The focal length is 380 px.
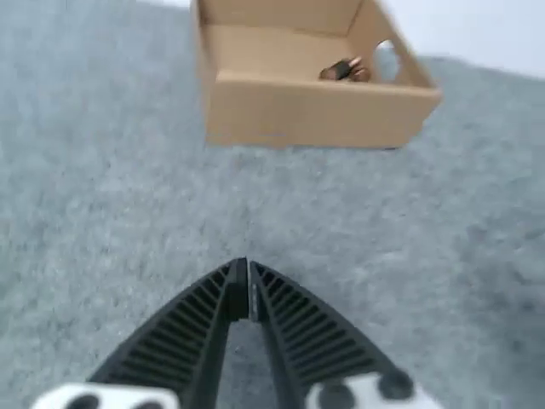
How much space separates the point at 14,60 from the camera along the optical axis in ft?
1.046

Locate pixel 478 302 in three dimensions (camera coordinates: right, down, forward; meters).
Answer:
(0.154, 0.073, 0.287)

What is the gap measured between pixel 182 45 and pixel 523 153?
1.237ft

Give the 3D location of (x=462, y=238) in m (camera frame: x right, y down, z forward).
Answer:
(0.159, 0.028, 0.321)

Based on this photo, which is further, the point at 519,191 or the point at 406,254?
the point at 519,191

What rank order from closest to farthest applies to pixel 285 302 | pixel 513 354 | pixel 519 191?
pixel 285 302, pixel 513 354, pixel 519 191

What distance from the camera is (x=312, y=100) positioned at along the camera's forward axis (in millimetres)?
296

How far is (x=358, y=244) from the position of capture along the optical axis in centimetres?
29.2

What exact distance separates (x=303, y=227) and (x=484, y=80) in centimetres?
37.1

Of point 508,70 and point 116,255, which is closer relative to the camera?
point 116,255

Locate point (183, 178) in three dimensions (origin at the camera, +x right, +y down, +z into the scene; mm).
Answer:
(-66, -20, 289)

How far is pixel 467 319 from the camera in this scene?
27.6cm

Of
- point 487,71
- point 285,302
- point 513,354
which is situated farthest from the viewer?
point 487,71

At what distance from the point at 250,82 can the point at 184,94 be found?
3.82 inches

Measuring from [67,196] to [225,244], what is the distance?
0.109 m

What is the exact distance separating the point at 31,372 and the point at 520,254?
14.18 inches

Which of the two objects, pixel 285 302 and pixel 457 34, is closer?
pixel 285 302

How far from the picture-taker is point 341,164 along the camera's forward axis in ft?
1.110

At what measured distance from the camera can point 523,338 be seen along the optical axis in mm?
278

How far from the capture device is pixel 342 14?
17.55 inches

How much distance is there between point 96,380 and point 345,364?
50mm

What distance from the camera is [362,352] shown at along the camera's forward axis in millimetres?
82

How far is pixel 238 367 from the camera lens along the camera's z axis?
0.721ft
